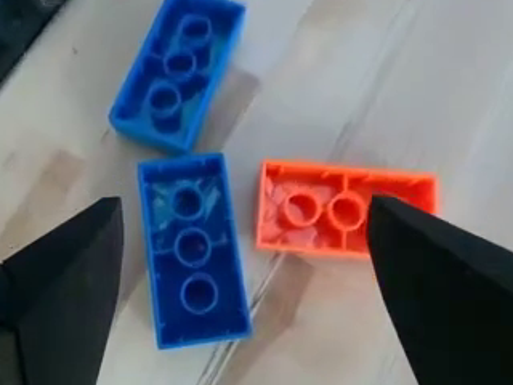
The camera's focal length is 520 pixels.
Is the blue block near 201,310 down or up from the red-orange block near 315,196 as it appears in the image?
=> Down.
left or right: which way does the blue block near 201,310 go to reach the red-orange block near 315,196?
=> Right.
